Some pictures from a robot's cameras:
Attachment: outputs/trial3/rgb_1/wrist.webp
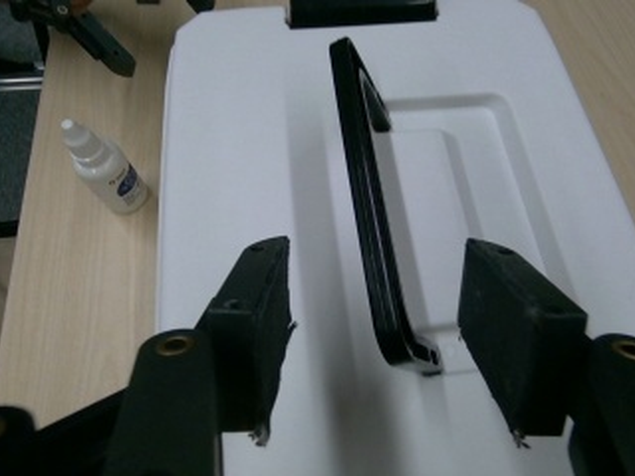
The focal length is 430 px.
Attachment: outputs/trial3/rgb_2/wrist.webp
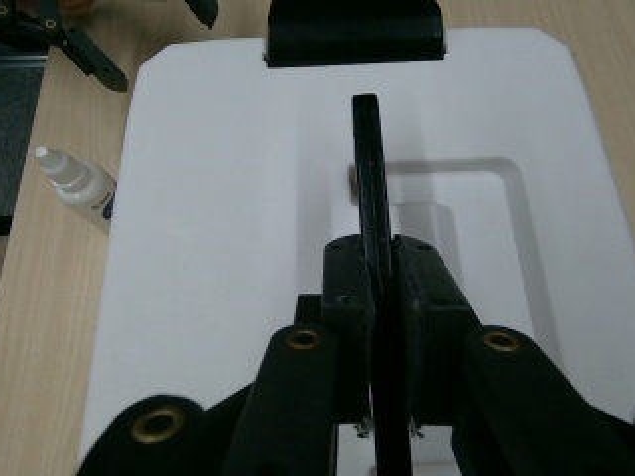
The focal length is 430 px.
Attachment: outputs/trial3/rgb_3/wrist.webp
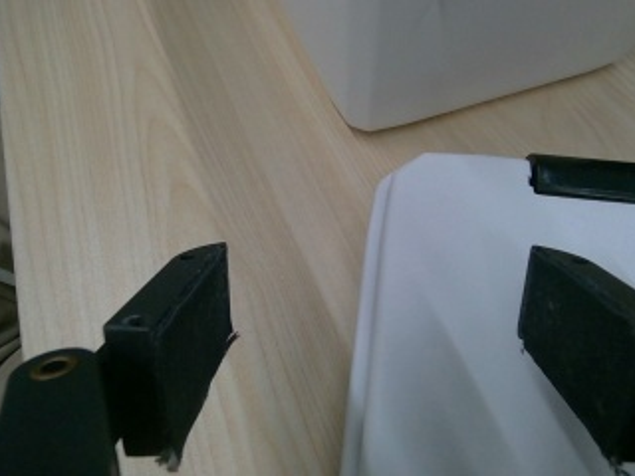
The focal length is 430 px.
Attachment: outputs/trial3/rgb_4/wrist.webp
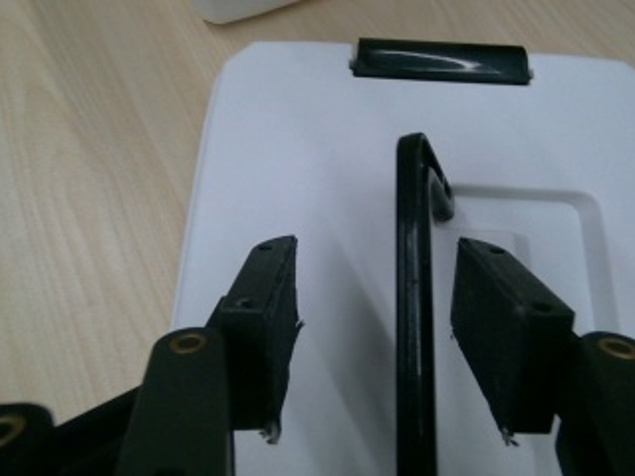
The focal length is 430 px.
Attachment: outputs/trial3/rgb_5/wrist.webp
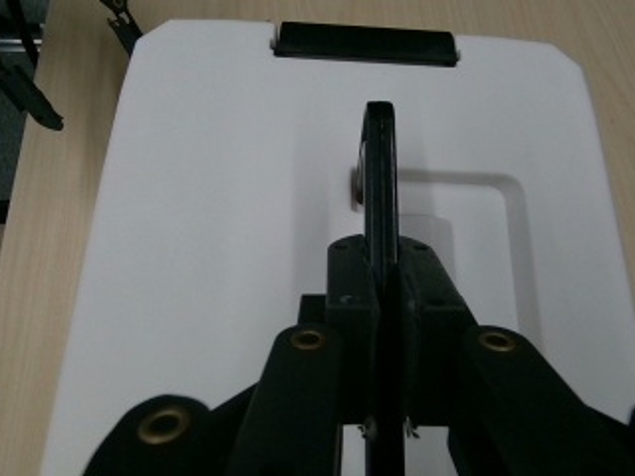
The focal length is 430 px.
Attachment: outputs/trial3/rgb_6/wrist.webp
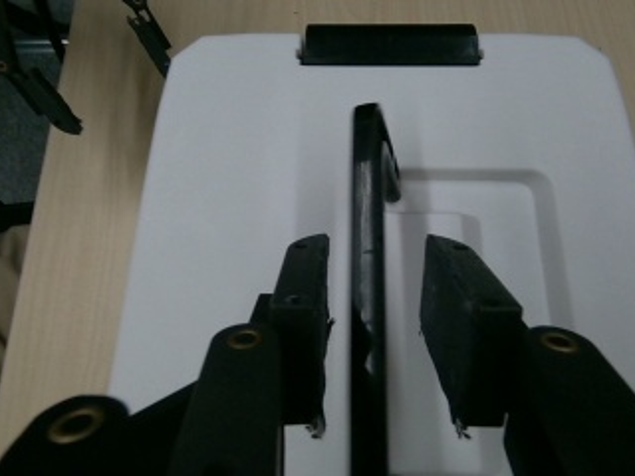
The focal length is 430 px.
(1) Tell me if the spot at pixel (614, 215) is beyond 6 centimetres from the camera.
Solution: yes
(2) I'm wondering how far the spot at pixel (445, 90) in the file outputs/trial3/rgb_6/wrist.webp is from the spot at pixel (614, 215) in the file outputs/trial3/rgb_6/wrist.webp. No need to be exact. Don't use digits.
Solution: eight centimetres
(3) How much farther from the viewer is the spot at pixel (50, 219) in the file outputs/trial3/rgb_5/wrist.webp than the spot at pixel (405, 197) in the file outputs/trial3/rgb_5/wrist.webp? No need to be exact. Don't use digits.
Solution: sixteen centimetres
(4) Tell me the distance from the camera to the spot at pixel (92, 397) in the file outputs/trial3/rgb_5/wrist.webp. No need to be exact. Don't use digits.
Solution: eleven centimetres
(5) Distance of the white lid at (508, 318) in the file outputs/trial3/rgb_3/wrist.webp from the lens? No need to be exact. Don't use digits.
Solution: thirteen centimetres
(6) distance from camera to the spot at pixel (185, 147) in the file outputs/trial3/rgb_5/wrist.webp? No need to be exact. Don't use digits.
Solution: fifteen centimetres
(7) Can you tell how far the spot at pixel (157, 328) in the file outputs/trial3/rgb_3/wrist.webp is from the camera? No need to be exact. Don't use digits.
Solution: seven centimetres
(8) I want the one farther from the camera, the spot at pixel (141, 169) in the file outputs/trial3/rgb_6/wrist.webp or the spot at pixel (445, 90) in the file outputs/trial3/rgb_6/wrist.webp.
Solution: the spot at pixel (141, 169) in the file outputs/trial3/rgb_6/wrist.webp
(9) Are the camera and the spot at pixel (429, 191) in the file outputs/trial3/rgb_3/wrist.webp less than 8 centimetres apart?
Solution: no
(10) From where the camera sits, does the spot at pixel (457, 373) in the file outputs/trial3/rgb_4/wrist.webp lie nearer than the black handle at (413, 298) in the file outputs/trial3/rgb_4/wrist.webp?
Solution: no
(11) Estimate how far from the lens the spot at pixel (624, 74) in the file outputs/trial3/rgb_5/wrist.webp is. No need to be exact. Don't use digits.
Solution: thirty-seven centimetres
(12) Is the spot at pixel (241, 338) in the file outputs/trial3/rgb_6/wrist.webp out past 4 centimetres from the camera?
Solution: yes
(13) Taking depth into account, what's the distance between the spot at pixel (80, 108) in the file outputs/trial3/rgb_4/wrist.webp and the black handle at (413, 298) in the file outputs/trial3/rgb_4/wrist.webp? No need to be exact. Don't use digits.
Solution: seventeen centimetres
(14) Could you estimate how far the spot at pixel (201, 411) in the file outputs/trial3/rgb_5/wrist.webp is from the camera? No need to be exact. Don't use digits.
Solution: six centimetres
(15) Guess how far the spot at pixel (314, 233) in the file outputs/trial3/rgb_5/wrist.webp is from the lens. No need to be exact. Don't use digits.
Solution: fourteen centimetres
